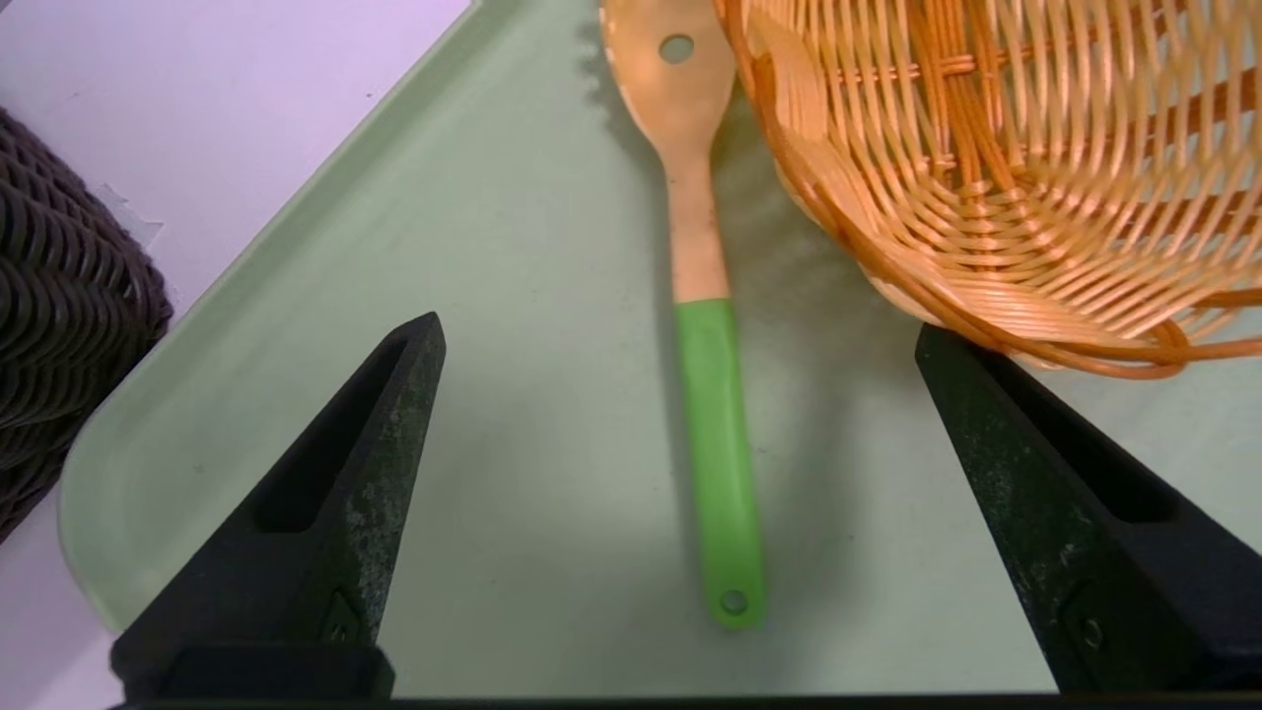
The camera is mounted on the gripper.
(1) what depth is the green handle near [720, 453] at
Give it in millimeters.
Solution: about 148 millimeters
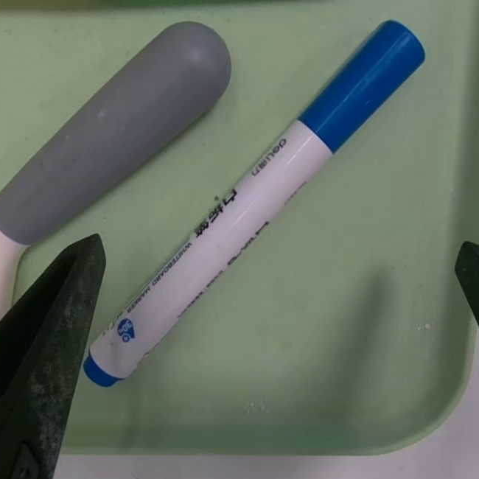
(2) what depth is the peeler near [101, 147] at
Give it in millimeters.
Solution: about 138 millimeters
